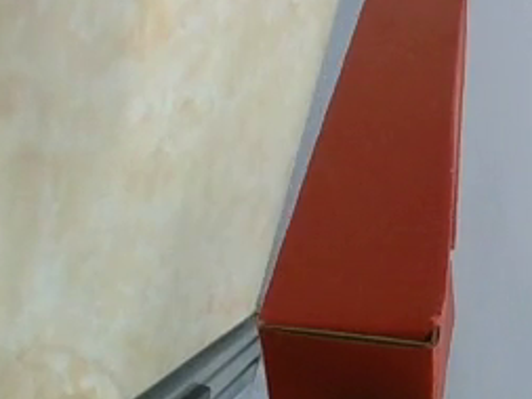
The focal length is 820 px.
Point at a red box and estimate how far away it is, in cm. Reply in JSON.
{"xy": [356, 309], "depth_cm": 11.2}
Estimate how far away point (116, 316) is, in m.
0.420
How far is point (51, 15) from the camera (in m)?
0.272
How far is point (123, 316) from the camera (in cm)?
43.1
